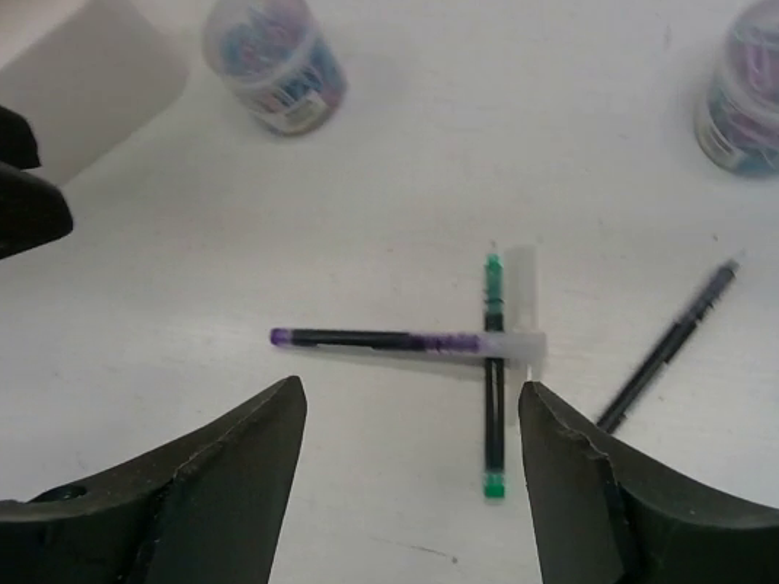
depth of the black pen seen at (677, 334):
26.0 centimeters
the black pen seen at (677, 334) left-right relation to gripper:
right
